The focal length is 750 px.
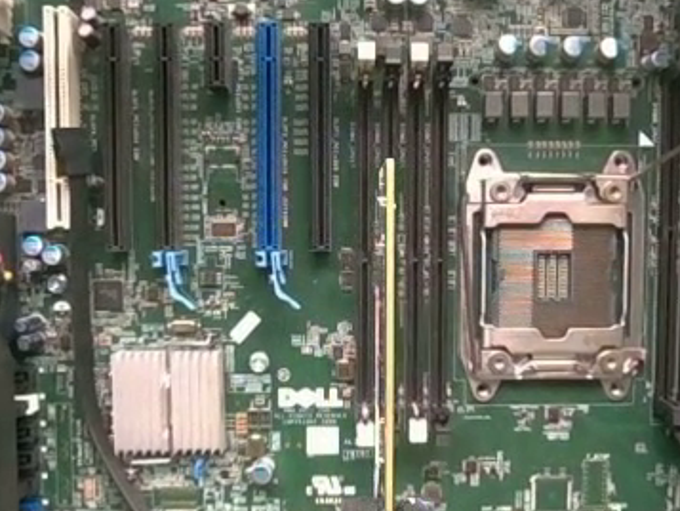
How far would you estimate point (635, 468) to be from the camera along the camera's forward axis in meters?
0.311

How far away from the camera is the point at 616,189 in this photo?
305mm

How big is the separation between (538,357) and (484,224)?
0.059 m

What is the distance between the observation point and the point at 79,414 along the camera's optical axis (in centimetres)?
31.0

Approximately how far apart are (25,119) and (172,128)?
61 millimetres

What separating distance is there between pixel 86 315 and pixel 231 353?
0.061 m

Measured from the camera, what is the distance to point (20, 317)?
1.002 feet

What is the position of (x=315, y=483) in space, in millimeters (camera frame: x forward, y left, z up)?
(310, 10, -95)

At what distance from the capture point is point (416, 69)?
296mm

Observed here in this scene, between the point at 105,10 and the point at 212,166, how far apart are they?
76 mm

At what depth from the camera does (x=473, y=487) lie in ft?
1.021

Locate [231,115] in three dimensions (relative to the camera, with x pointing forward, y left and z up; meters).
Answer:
(0.308, 0.044, 0.057)

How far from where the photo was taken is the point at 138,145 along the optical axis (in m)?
0.308

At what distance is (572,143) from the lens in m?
0.309

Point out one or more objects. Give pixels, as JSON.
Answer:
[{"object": "ram", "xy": [391, 298]}]
